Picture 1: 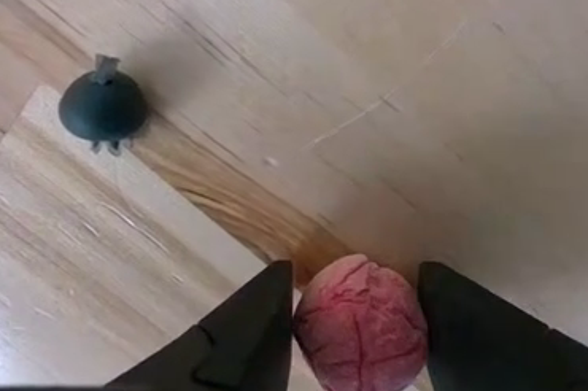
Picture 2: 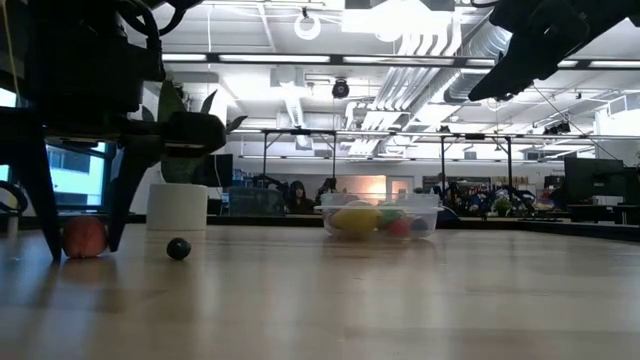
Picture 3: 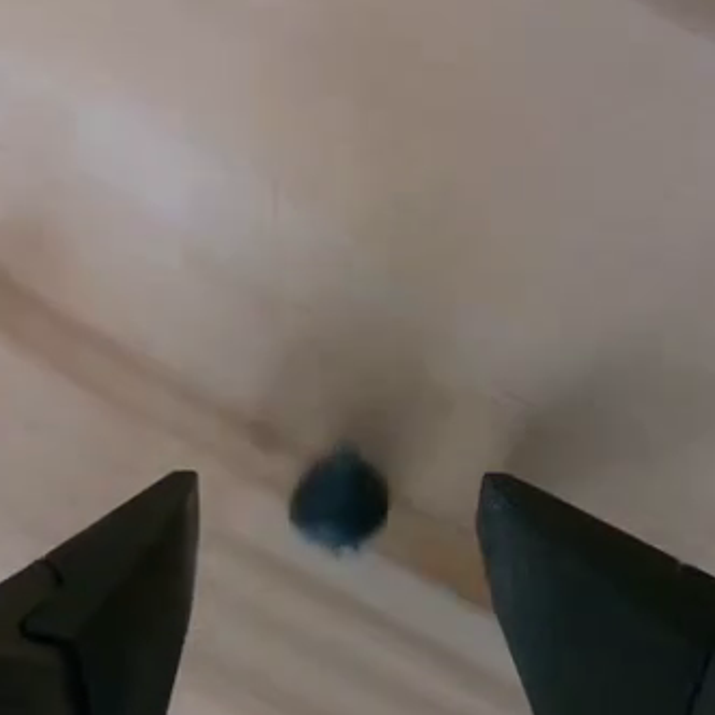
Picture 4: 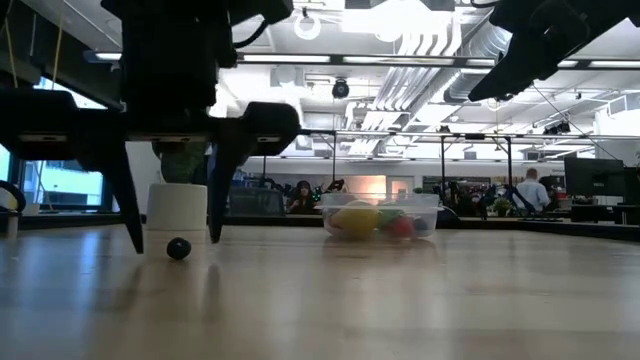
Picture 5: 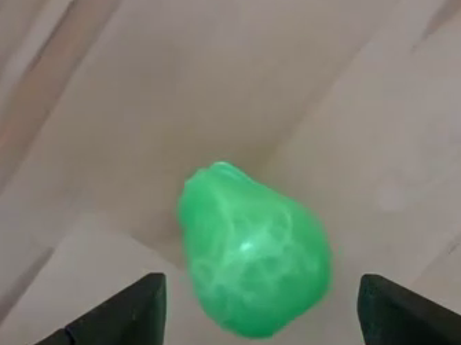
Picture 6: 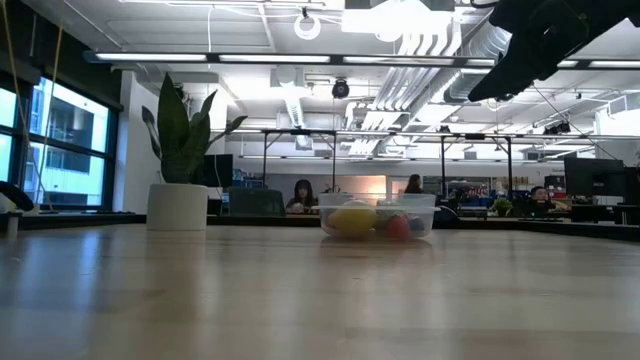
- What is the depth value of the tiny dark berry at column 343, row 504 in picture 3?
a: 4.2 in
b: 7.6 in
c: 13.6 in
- a: 4.2 in
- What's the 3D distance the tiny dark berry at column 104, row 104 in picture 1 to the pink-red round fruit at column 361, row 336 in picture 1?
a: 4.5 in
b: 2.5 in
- b: 2.5 in
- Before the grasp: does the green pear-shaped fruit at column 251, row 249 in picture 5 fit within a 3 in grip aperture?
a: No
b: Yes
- b: Yes
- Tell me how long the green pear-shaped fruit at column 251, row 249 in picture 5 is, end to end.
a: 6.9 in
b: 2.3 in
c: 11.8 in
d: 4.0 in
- b: 2.3 in
